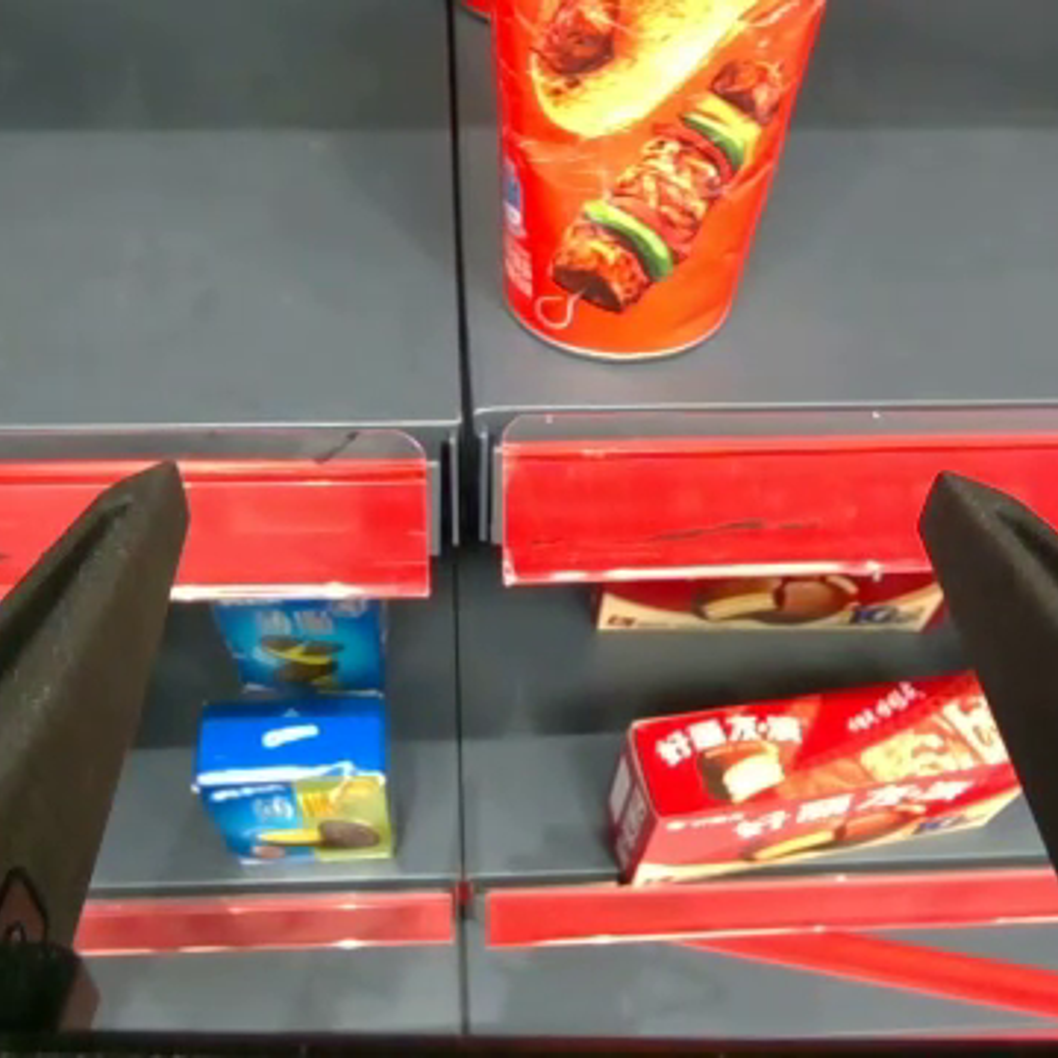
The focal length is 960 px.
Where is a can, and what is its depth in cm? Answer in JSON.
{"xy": [645, 83], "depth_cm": 21.0}
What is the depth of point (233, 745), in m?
0.494
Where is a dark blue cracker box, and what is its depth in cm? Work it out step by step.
Position in the image: (292, 753)
Endpoints: (195, 787), (385, 775)
Span in the image = √((385 − 195)² + (787 − 775)²) = 190 px
Actual span ≈ 9.7 cm
Depth = focal length × actual span / span in the image = 960 × 9.7 / 190 = 49.0 cm
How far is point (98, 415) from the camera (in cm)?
25.7
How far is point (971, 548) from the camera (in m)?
0.114
